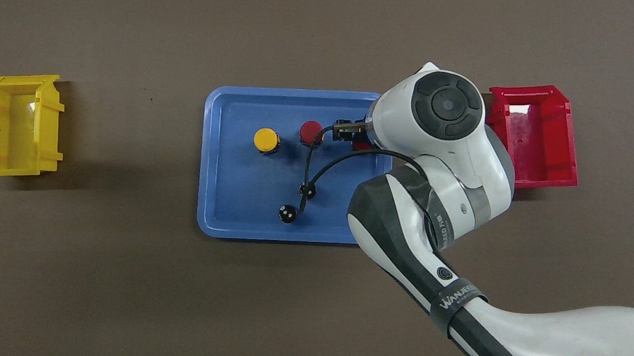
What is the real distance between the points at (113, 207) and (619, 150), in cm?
90.8
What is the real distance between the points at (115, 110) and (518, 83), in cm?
73.6
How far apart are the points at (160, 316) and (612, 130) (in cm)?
86.5
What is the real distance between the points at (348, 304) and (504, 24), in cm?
58.4
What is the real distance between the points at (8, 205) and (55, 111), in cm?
18.9
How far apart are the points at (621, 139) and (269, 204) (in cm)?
64.5
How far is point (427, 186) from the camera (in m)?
0.47
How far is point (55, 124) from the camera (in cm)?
83.9
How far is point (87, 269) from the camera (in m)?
0.82
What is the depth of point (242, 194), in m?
0.84
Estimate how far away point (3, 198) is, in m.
0.84
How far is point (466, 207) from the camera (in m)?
0.47
